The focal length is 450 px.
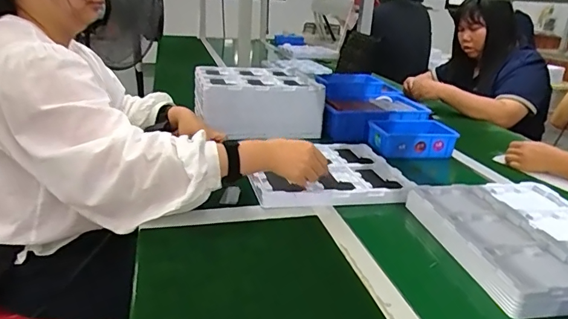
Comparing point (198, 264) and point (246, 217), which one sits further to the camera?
point (246, 217)

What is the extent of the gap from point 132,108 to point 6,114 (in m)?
0.412

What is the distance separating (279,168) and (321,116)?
19.35 inches

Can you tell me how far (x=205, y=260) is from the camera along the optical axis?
0.618m

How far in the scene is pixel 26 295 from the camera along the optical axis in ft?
2.655

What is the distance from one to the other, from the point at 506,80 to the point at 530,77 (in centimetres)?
8.6

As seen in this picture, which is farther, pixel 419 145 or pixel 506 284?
pixel 419 145

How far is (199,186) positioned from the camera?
67.8cm

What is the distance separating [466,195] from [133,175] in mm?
580

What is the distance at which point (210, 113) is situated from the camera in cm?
113.5

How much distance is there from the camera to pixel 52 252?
81.8cm

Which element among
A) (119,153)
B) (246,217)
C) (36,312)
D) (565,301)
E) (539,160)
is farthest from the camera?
(539,160)

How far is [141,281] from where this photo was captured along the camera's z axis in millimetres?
585

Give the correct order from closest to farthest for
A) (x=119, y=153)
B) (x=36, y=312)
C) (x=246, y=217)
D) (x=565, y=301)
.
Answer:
(x=565, y=301)
(x=119, y=153)
(x=246, y=217)
(x=36, y=312)

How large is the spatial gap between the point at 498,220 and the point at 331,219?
27.3 cm

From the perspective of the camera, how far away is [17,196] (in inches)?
31.40

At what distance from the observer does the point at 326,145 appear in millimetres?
1074

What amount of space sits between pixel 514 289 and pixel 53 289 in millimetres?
744

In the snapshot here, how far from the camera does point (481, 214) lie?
742mm

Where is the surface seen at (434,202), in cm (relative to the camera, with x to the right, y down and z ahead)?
(26.0, 7.5, 76.8)

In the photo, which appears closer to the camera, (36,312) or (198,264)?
(198,264)

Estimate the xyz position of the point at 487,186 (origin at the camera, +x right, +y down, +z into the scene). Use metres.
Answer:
(0.387, 0.051, 0.845)

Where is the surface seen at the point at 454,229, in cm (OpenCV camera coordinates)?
(26.1, 10.8, 68.0)
